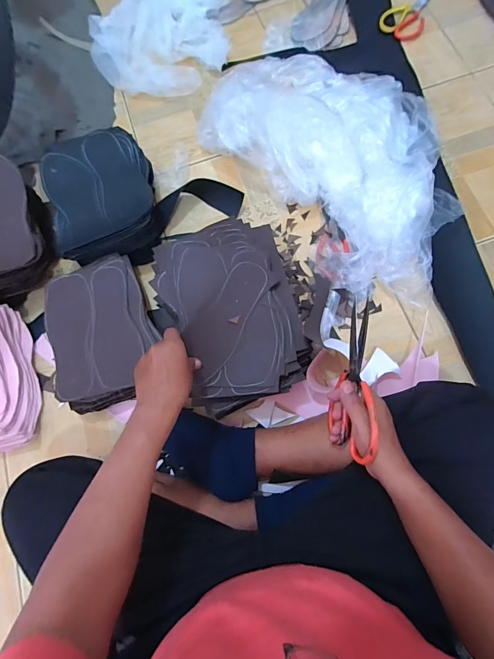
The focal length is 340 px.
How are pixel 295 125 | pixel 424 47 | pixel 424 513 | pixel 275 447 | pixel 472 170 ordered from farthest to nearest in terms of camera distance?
pixel 424 47 > pixel 472 170 > pixel 295 125 > pixel 275 447 > pixel 424 513

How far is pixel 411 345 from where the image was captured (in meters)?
0.632

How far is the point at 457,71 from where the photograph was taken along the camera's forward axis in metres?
0.798

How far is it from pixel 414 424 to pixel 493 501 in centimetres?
13.2

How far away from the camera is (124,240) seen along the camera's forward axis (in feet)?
2.122

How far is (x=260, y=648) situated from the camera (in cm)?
25.7

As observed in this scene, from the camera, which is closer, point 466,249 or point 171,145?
point 466,249

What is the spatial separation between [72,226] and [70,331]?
209 millimetres

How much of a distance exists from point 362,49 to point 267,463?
0.975 metres

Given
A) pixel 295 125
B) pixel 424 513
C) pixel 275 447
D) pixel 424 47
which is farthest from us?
pixel 424 47

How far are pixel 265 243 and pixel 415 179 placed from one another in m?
0.292

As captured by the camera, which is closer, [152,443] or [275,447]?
[152,443]

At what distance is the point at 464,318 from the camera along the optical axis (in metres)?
0.624

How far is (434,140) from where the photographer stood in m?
0.708

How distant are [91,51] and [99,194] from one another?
0.496 m

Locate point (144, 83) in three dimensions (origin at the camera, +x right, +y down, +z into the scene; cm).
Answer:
(-25.1, -60.1, 83.0)

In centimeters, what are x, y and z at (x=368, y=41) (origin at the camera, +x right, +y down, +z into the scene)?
(29.9, -70.9, 83.7)

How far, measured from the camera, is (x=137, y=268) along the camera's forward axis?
71.8cm

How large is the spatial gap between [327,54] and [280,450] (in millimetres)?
915

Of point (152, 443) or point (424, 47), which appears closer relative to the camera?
point (152, 443)

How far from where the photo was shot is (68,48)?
0.873 metres

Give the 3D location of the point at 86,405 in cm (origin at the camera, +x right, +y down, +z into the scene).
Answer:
(-27.5, 13.1, 58.4)

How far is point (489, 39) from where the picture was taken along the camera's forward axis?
32.29 inches
